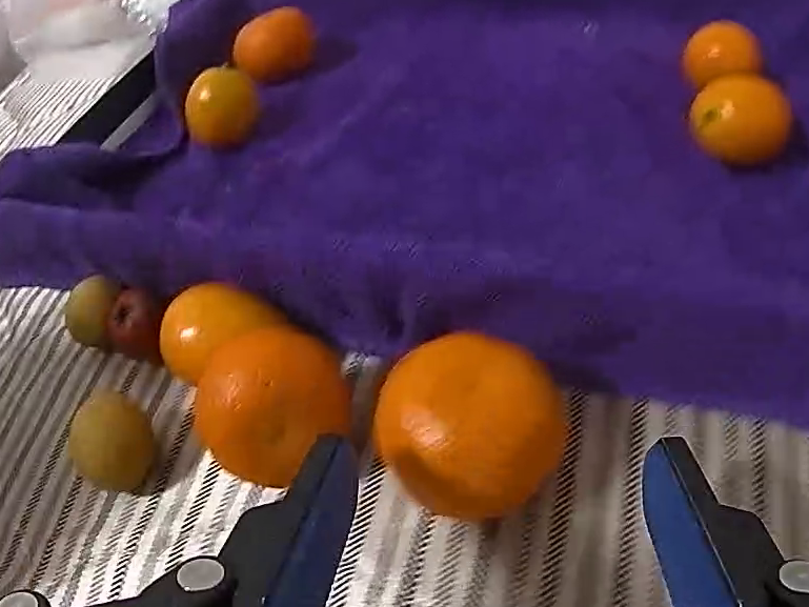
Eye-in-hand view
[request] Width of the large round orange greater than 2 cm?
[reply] yes
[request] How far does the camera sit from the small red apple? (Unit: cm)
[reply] 17.8 cm
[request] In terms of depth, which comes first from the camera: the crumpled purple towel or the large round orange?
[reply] the large round orange
